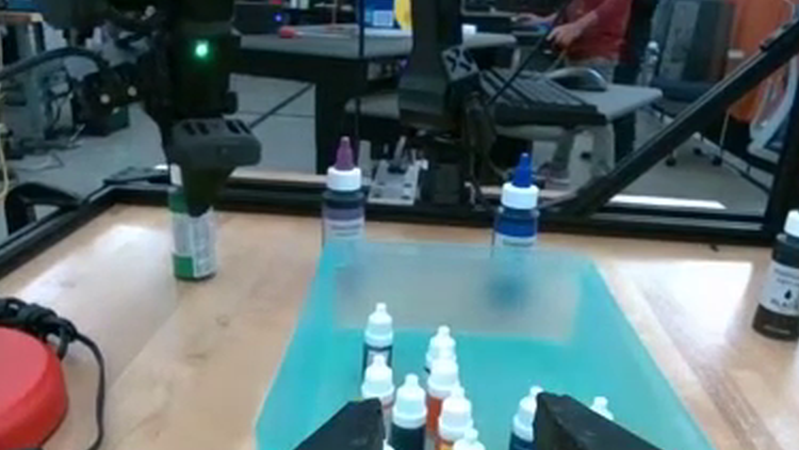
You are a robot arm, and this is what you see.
**Question:** How far is the white cap located at (410, 406) in front of your fingers, counting only the direction they point?
**Answer:** Roughly 21.9 cm.

